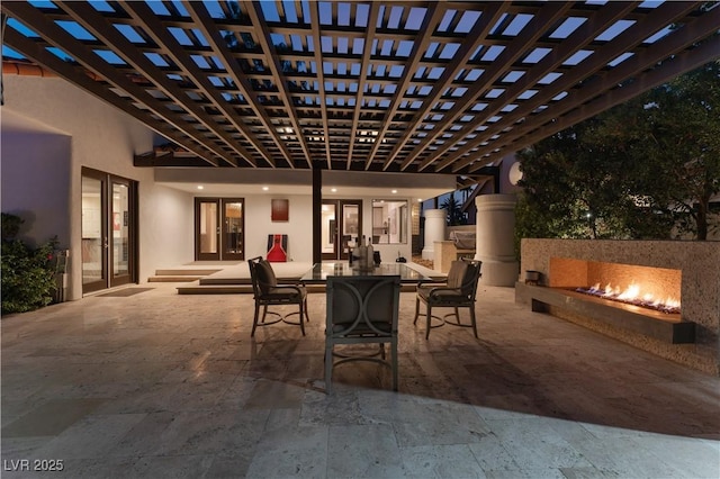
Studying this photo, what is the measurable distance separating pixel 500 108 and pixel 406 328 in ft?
9.47

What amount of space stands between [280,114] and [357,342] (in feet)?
11.6

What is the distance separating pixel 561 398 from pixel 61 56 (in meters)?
5.46

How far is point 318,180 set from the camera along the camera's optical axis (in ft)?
25.4

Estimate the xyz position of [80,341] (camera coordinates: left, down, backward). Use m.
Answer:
(3.09, 1.12, -3.72)

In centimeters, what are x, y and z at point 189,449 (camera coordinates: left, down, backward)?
(93, 115, -184)

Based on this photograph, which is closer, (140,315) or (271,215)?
(140,315)

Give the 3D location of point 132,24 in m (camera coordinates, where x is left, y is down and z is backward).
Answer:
(1.78, -1.68, -2.63)

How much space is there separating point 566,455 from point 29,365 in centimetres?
424

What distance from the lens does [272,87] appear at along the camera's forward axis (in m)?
3.88

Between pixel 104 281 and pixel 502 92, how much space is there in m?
7.77

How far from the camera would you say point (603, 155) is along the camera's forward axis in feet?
15.4

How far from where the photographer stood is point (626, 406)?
2326mm

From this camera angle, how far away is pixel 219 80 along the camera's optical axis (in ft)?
12.3

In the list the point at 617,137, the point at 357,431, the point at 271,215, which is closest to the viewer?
the point at 357,431

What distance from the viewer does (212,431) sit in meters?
2.01

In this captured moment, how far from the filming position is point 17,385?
8.61ft

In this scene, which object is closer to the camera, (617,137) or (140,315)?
(617,137)

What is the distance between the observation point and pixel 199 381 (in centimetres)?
269

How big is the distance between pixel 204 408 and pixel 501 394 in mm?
2113

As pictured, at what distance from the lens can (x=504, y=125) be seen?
4633mm

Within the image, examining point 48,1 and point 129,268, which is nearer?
point 48,1

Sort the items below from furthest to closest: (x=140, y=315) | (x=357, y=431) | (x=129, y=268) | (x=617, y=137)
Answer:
(x=129, y=268) → (x=140, y=315) → (x=617, y=137) → (x=357, y=431)
